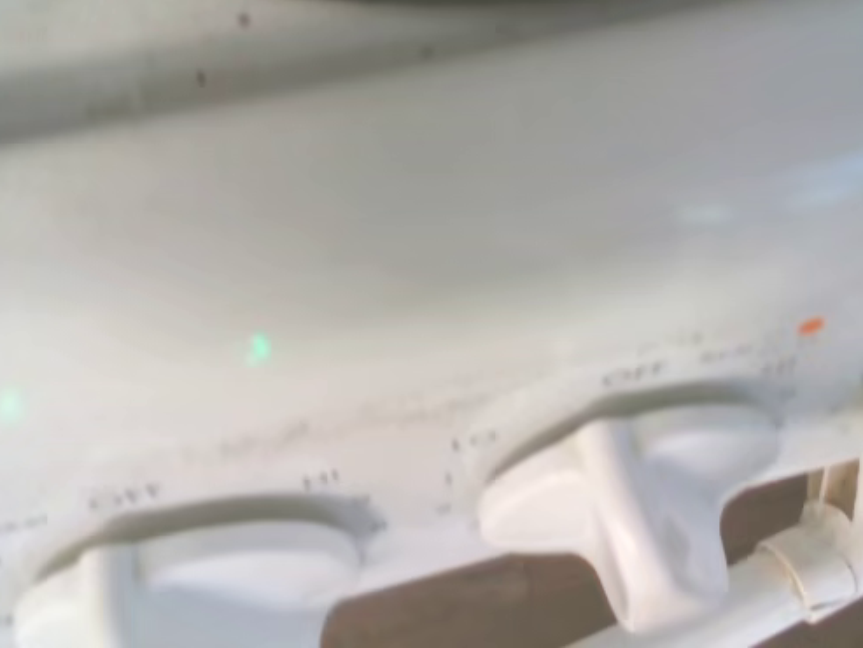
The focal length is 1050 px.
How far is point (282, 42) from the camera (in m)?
0.121
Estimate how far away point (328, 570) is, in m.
0.155
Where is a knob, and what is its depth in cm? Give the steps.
Pixel: (240, 585)
Endpoints: (37, 584), (350, 584)
Size in pixels = 350 - 37 = 313 px
Real size: about 4.4 cm
Depth = focal length * real size / size in pixels = 1050 * 4.4 / 313 = 14.8 cm
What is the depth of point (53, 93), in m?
0.118
